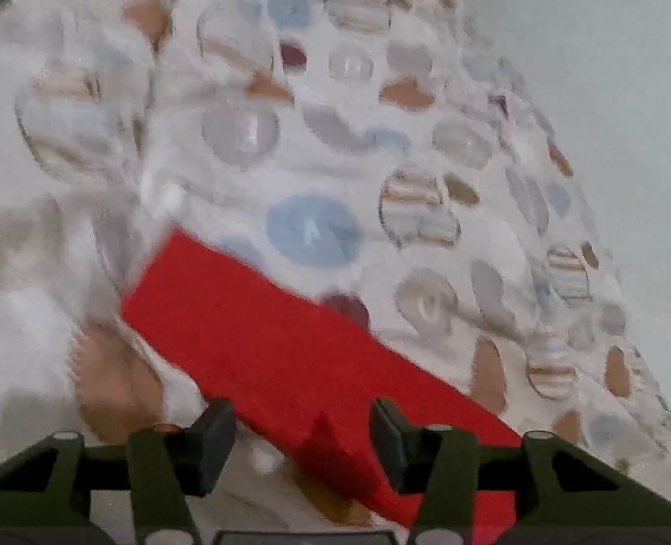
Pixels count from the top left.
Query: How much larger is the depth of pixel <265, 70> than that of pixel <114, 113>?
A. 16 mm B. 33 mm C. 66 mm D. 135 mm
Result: D
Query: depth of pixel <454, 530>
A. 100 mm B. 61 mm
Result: B
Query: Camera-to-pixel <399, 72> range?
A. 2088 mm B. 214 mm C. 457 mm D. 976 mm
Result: C
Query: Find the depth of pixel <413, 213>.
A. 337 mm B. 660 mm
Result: A
